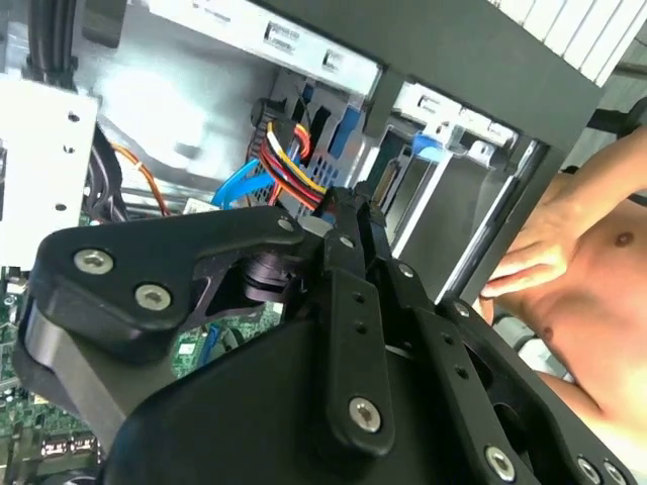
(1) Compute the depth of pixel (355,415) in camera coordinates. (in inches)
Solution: 2.4 inches
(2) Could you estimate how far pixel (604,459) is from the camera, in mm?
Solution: 81 millimetres
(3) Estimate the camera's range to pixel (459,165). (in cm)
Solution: 25.6 centimetres
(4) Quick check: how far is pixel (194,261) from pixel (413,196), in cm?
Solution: 15.0 centimetres
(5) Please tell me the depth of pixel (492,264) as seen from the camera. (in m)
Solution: 0.238 metres
